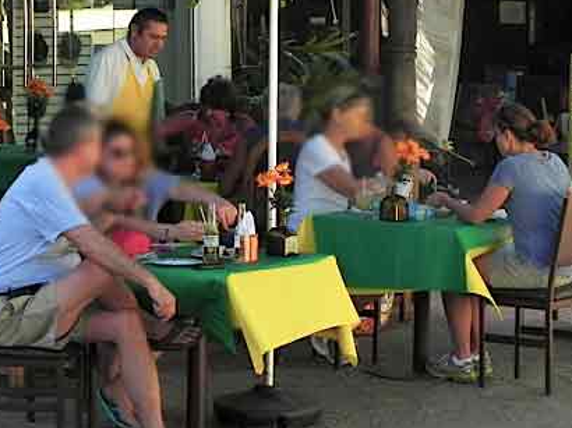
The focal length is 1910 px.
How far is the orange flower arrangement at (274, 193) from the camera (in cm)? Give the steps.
Edge pixels: (267, 168), (284, 224)
Physical size ≈ 25.0 cm
Size in pixels = √((284 - 267)² + (224 - 168)²) = 59 px
Depth = focal length · physical size / size in pixels = 1910 · 25.0 / 59 = 809.3 cm
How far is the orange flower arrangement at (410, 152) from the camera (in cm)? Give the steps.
Edge pixels: (396, 152), (430, 152)
Physical size ≈ 16.4 cm
Size in pixels = 430 - 396 = 34 px
Depth = focal length · physical size / size in pixels = 1910 · 16.4 / 34 = 921.3 cm
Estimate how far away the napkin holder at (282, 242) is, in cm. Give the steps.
Edge pixels: (265, 243), (299, 243)
Physical size ≈ 14.1 cm
Size in pixels = 299 - 265 = 34 px
Depth = focal length · physical size / size in pixels = 1910 · 14.1 / 34 = 792.1 cm
